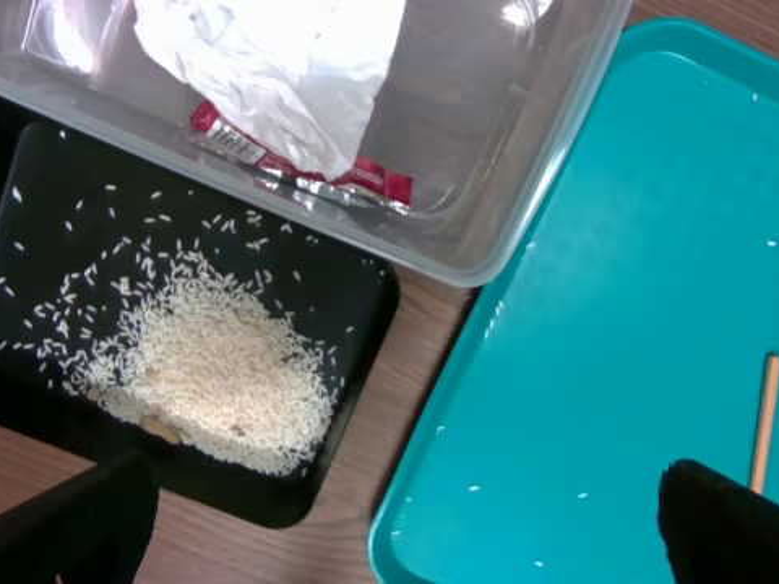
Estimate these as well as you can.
Question: vertical distance from gripper axis to the red wrapper (gripper frame)? Tell me briefly.
Answer: Should be 0.1cm up.

Question: Where does the red wrapper sit laterally compared with the fingertips? Answer in a sentence.
Answer: That's 2.3cm to the left.

Question: If you want to line up with the teal tray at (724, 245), is it a left or a right move? Tell me briefly.
Answer: My answer: right.

